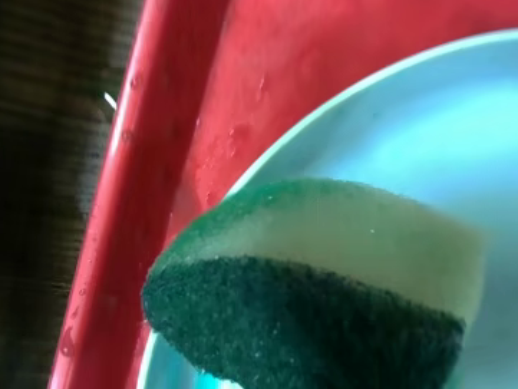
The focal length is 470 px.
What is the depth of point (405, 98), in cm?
11.1
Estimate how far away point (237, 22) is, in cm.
10.8
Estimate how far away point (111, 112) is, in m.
0.11
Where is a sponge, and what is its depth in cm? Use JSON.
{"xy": [316, 283], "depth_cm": 6.8}
